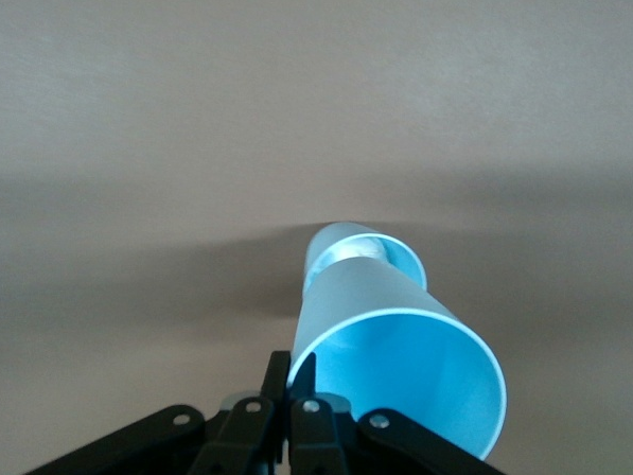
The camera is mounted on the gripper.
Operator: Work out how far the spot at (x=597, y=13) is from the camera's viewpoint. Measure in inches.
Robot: 12.0 in.
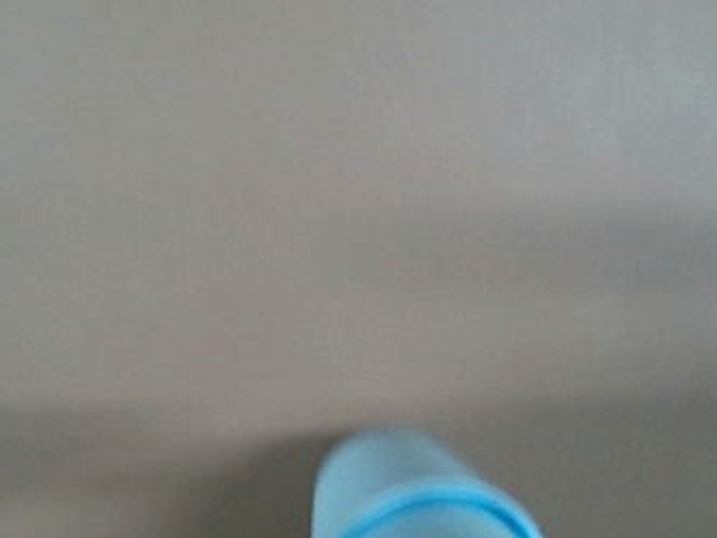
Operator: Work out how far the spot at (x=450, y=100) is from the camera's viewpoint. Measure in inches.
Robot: 12.5 in.
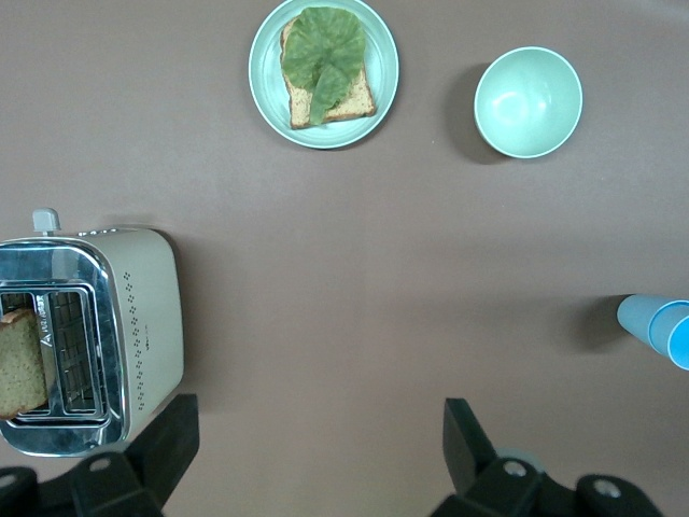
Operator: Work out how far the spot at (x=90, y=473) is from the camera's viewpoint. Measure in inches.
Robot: 4.0 in.
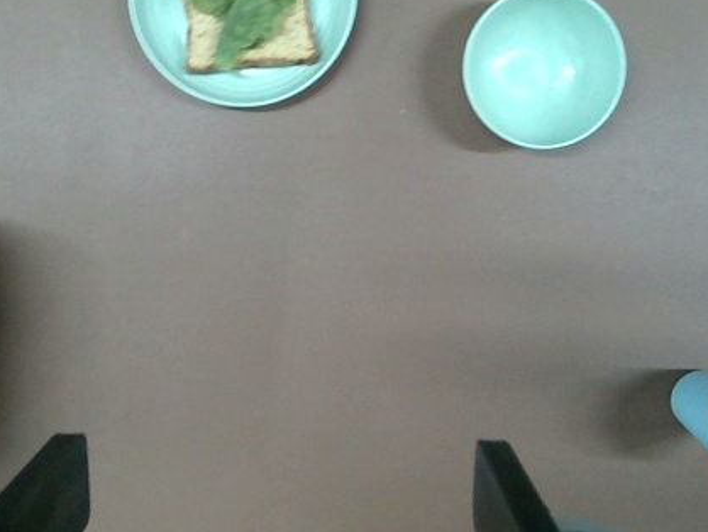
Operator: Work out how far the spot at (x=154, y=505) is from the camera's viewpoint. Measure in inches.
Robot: 25.0 in.
